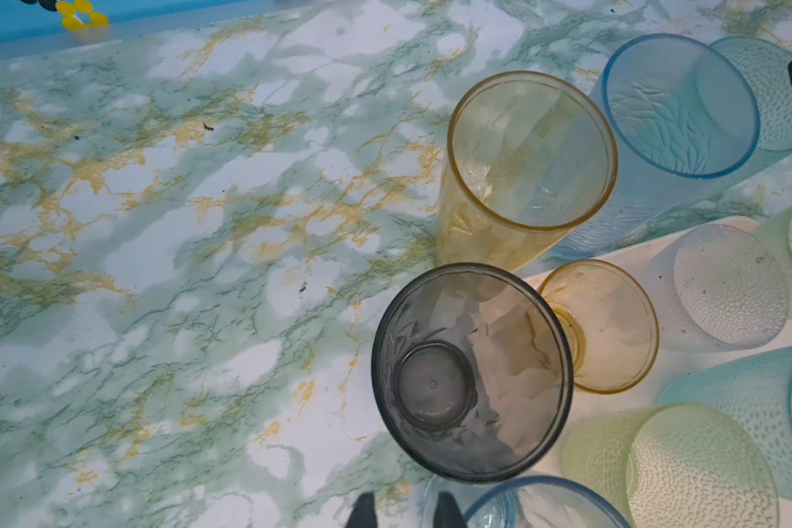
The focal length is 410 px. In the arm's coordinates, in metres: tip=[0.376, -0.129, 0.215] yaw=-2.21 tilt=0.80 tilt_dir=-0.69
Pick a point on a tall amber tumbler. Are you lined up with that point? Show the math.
Tall amber tumbler: pixel (519, 105)
Going straight down, the gripper lands at: (380, 458)
Gap right in the image ≈ 0.068 m
Gap up in the image ≈ 0.172 m
Image right, in the arm's axes = (cos(yaw), sin(yaw)) = (cos(-2.21), sin(-2.21)) = (-0.597, -0.803)
Image up, in the arm's axes = (-sin(yaw), cos(yaw)) = (0.803, -0.597)
Move = gap right × image right + gap up × image up = 0.068 × (-0.597, -0.803) + 0.172 × (0.803, -0.597) = (0.098, -0.157) m
Goal = tip + move = (0.376, -0.129) + (0.098, -0.157) = (0.474, -0.286) m
Length of the move = √(0.098² + (-0.157)²) = 0.185 m
Lined up (within 0.02 m)? 0.185 ≥ 0.02, so no
